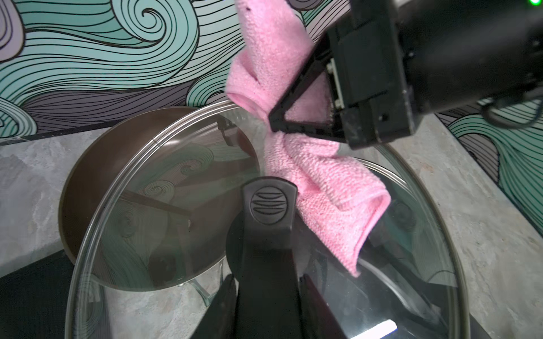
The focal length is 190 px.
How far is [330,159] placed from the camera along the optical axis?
5.48 inches

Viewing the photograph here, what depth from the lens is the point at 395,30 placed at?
0.08 metres

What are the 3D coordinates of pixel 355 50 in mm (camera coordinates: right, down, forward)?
(43, -56, 93)

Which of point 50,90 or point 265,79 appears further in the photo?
point 50,90

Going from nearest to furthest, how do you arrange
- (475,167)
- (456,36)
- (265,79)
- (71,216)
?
(456,36)
(265,79)
(71,216)
(475,167)

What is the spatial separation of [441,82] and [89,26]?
0.51 metres

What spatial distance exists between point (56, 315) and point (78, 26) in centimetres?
43.1

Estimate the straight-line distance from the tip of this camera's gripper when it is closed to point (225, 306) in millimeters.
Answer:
30

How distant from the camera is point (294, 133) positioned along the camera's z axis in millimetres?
151

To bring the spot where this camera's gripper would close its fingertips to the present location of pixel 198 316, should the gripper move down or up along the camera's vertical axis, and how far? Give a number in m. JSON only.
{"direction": "down", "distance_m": 0.165}

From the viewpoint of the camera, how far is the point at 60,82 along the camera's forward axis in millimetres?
388

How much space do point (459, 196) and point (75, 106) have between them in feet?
3.00

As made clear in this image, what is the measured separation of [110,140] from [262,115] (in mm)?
345

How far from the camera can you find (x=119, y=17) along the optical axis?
34.1cm

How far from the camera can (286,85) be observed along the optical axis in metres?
0.14

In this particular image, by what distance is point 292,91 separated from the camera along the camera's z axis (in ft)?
0.47

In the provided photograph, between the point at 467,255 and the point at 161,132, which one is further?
the point at 467,255

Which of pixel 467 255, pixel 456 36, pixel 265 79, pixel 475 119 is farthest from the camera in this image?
pixel 475 119

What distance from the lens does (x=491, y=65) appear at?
0.08 m

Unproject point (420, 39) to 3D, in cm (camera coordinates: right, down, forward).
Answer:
(6.9, -5.7, 8.6)

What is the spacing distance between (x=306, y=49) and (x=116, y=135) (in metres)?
0.39

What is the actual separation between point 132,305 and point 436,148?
29.05 inches

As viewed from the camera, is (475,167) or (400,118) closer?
(400,118)

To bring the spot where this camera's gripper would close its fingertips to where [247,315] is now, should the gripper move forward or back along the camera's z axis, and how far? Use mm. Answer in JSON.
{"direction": "back", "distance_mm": 27}

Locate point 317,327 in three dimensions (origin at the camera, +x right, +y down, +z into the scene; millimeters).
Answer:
(16, 47, 61)

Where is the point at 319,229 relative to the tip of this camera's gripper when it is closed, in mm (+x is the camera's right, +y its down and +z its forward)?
(40, -9, 53)

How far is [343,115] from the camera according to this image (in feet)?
0.34
